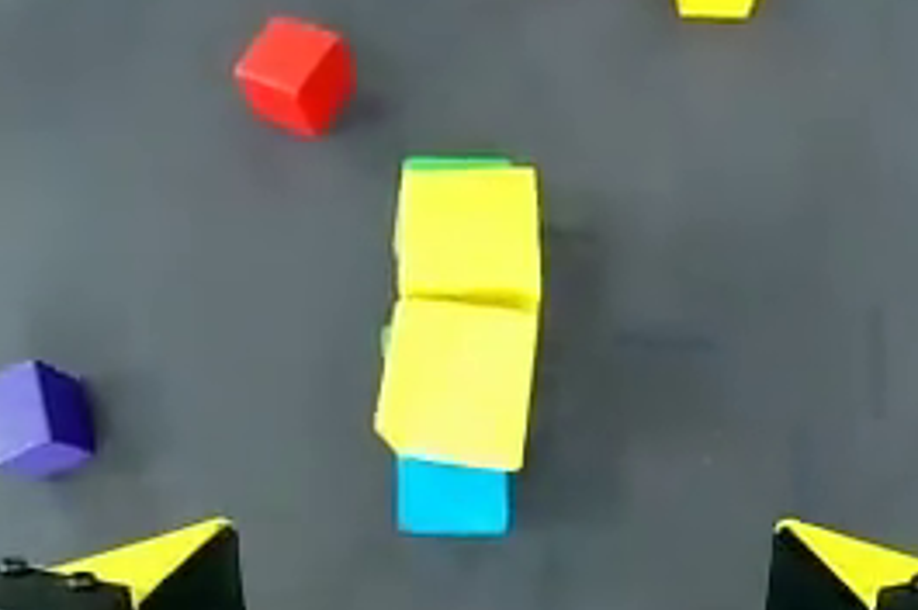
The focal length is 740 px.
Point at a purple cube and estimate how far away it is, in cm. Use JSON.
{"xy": [36, 414], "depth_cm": 19.6}
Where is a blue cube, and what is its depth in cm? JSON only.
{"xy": [445, 500], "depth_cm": 19.4}
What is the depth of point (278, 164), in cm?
26.6
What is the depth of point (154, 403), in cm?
23.0
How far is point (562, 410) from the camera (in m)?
0.233
